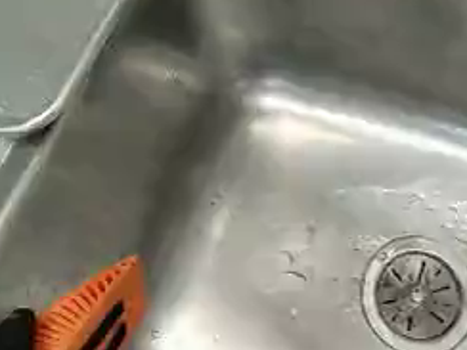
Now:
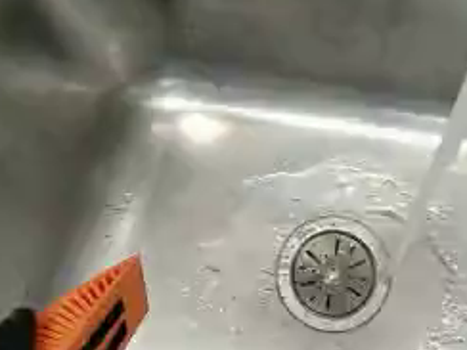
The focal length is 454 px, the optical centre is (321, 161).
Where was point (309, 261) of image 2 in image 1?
[393, 279]
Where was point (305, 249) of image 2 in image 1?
[390, 267]
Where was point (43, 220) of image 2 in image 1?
[149, 208]
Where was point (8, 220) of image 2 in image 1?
[125, 206]
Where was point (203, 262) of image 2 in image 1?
[288, 267]
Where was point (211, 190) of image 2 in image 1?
[303, 195]
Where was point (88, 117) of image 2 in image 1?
[200, 110]
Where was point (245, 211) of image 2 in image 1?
[336, 221]
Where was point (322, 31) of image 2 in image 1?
[449, 53]
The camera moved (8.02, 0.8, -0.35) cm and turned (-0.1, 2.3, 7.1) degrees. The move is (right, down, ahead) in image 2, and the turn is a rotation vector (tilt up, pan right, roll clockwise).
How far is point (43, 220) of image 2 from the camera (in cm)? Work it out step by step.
Match in image 1: (149, 208)
Lens distortion: small
With the camera's turn undone = (149, 208) rotated by (0.1, -2.3, -7.1) degrees = (135, 230)
Disparity in x = 135 - 43 = 92 px
Pixels from centre = 135 - 321 = -186 px
Depth = (focal length × move right - pixels from centre × move ahead) / disparity = (454 × 8.02 - (-186) × (-0.35)) / 92 = (3641.08 - 65.1) / 92 = 3575.98 / 92 = 38.9 cm
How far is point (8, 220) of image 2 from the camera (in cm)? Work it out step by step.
Match in image 1: (125, 206)
Lens distortion: small
With the camera's turn undone = (125, 206) rotated by (0.1, -2.3, -7.1) degrees = (110, 231)
Disparity in x = 110 - 8 = 102 px
Pixels from centre = 110 - 321 = -211 px
Depth = (focal length × move right - pixels from centre × move ahead) / disparity = (454 × 8.02 - (-211) × (-0.35)) / 102 = (3641.08 - 73.85) / 102 = 3567.23 / 102 = 35.0 cm
